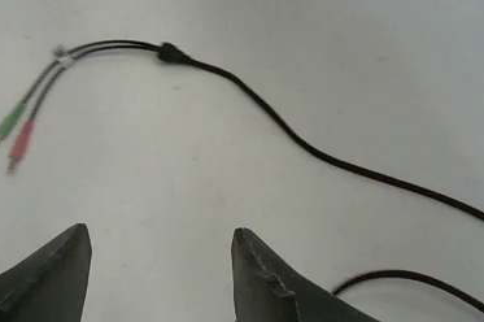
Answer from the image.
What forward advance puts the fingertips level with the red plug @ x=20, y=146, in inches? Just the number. 7.7
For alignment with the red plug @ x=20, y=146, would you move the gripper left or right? left
